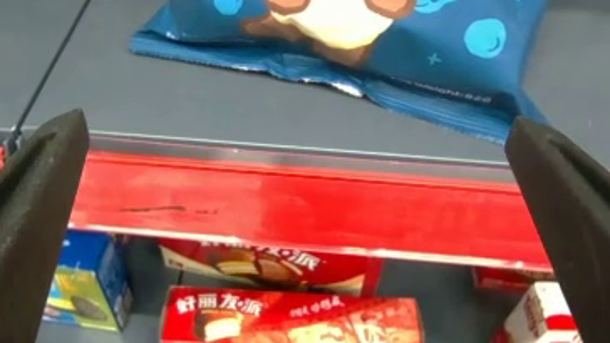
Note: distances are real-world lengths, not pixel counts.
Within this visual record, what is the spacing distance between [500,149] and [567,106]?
0.178 ft

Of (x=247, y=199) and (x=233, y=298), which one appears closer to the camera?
(x=247, y=199)

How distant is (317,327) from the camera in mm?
524

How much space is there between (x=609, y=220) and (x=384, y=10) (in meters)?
0.18

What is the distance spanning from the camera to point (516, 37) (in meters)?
0.25

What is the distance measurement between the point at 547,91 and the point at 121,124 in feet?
0.71

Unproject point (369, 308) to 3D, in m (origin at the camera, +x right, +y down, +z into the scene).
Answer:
(0.060, 0.131, 0.536)

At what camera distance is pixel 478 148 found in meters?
0.26

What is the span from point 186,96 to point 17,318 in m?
0.20

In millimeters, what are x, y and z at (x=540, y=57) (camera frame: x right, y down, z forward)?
(129, -63, 310)

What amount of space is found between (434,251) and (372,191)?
4.6cm

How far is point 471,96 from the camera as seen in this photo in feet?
0.87

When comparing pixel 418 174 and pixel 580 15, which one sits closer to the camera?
pixel 418 174

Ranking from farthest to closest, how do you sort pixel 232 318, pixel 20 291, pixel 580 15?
1. pixel 232 318
2. pixel 580 15
3. pixel 20 291

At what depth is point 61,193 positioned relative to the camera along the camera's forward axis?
0.335 ft

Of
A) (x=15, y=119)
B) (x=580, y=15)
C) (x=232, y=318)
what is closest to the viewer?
(x=15, y=119)

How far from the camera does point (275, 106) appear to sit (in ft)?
0.88

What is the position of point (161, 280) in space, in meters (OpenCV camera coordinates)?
(-0.170, 0.129, 0.640)

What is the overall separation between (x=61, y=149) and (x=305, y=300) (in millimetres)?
456

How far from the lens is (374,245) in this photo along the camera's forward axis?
0.27m

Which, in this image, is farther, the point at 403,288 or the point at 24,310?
the point at 403,288

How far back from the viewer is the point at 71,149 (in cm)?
10.7

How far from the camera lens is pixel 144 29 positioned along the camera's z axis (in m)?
0.29
